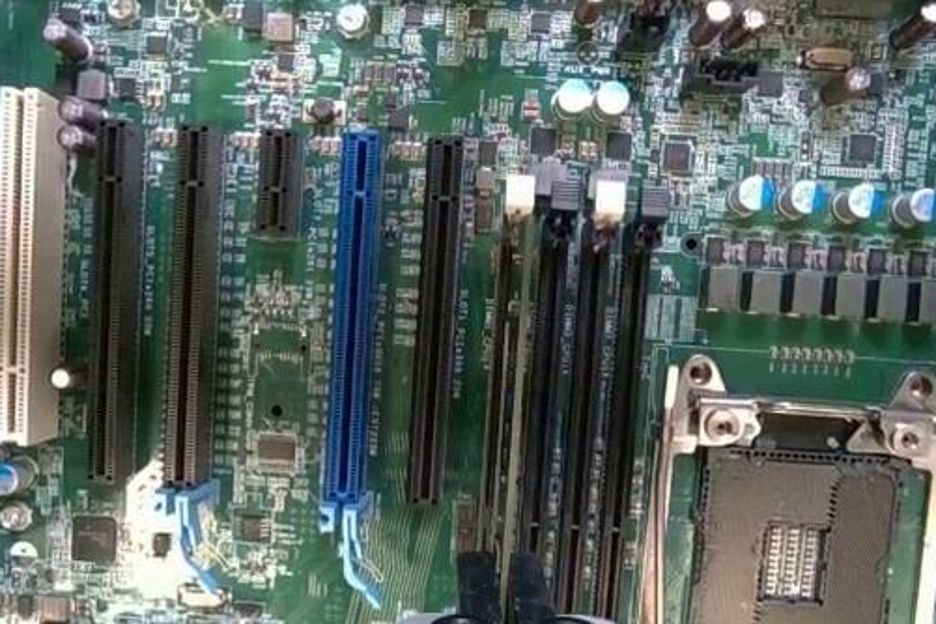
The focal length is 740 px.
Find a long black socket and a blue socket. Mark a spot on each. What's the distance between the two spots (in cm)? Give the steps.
Long black socket: pixel (441, 312), depth: about 18.2 cm
Blue socket: pixel (350, 312), depth: about 17.9 cm
Offset across the image: about 2.2 cm
Depth offset = 18.2 - 17.9 = 0.3 cm
Distance = sqrt(offset across the image^2 + depth offset^2) = sqrt(2.2^2 + 0.3^2) = 2.2 cm
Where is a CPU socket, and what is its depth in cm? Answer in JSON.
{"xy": [798, 544], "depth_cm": 18.7}
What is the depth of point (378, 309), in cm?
18.6
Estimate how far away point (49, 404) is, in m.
0.183
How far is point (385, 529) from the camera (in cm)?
19.0
